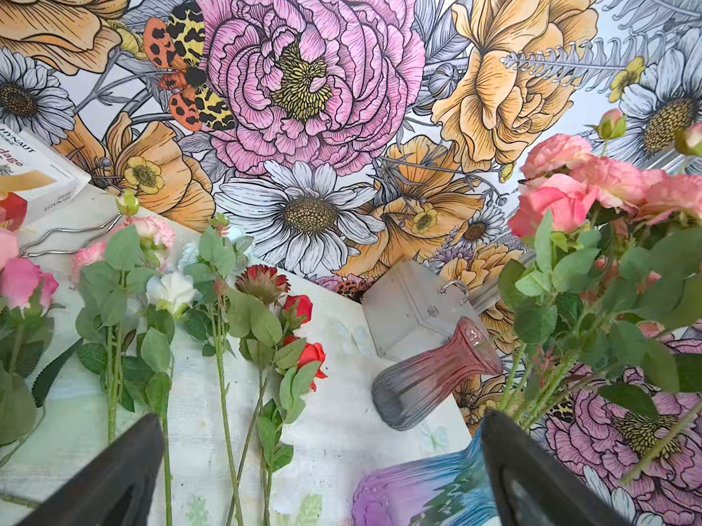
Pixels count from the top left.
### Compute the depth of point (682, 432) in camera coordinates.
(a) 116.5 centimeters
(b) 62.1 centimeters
b

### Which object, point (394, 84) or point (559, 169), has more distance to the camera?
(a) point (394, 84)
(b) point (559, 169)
a

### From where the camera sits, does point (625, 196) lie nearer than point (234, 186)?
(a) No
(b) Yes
b

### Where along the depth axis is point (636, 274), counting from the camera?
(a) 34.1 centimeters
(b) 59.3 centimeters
a

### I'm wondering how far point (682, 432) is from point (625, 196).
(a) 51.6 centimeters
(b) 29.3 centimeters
a

